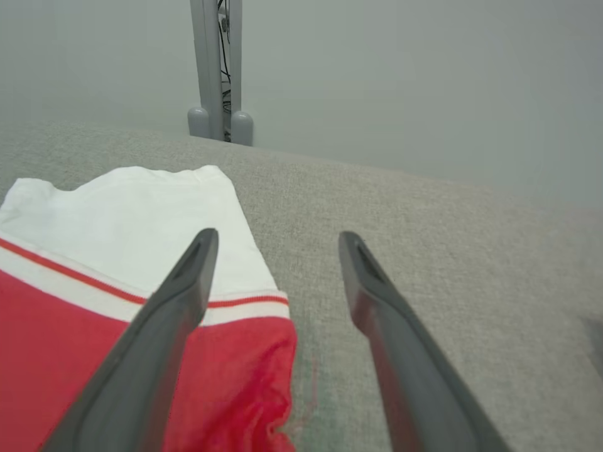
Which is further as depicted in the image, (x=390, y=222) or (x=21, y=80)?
(x=21, y=80)

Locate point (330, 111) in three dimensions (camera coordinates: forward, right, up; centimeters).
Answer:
(51.1, 4.7, 19.1)

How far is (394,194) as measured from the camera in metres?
0.24

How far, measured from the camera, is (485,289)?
0.587 ft

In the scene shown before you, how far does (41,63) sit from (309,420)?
65.4cm

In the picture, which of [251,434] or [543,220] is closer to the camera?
[251,434]

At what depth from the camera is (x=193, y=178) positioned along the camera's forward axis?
20.9 centimetres

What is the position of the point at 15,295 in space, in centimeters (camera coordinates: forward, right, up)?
(11.8, -11.9, -2.9)

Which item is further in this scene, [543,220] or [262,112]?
[262,112]

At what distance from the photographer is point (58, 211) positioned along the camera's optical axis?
0.537 ft

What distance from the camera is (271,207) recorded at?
0.666ft

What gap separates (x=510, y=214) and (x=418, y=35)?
31.4 centimetres

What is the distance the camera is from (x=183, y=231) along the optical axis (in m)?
0.17

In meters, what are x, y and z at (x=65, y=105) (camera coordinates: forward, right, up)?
(0.514, -0.424, 0.218)

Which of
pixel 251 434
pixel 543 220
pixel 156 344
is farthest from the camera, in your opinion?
pixel 543 220

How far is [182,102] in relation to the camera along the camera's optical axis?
509mm

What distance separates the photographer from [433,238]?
204 mm

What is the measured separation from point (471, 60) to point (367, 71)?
5.67 inches

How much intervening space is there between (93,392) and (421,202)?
0.23 meters

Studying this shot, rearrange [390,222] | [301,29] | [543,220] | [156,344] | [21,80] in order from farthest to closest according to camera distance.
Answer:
[21,80]
[301,29]
[543,220]
[390,222]
[156,344]

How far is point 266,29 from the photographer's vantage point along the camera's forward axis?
435 mm

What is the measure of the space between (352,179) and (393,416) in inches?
7.85

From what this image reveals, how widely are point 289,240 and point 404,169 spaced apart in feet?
1.48
